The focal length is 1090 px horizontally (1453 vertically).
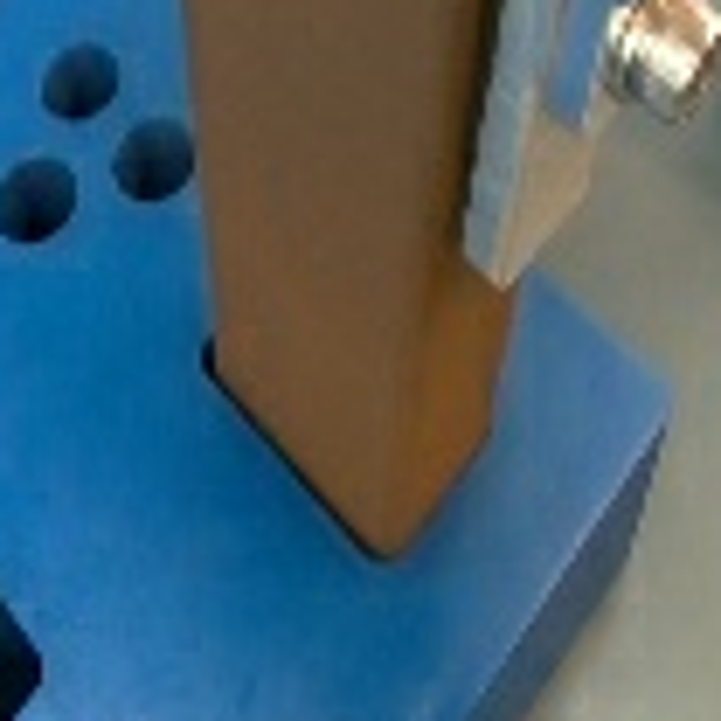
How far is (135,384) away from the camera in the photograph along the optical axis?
0.206 m

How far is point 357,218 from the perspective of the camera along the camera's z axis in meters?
0.144

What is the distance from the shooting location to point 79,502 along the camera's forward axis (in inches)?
7.71

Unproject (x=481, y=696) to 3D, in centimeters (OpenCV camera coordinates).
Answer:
(1.9, 4.1, 18.0)

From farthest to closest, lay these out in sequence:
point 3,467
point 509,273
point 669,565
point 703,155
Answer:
point 703,155, point 669,565, point 3,467, point 509,273

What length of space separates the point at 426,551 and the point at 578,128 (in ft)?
0.273

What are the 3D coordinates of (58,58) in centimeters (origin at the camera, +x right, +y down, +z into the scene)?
(-6.9, -5.2, 24.3)

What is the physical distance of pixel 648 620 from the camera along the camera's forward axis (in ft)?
0.776

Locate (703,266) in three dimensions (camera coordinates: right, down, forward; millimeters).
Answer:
(85, -18, 274)

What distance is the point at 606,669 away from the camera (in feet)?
0.762

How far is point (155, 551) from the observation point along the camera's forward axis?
7.54 inches

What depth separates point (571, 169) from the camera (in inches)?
5.39

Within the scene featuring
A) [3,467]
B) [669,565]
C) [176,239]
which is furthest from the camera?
[669,565]

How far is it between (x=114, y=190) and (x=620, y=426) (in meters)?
0.108

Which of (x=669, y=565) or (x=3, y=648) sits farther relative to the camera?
(x=669, y=565)

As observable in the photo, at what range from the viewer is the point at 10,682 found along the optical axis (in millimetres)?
219

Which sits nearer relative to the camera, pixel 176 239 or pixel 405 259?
pixel 405 259

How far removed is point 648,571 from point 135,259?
121 millimetres

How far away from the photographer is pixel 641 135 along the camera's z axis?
29.1 cm

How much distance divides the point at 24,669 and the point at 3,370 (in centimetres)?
4.7

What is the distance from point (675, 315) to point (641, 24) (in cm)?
16.2

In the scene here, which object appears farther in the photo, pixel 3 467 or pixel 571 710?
pixel 571 710

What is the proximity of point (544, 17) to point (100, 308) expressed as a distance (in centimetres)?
12.5
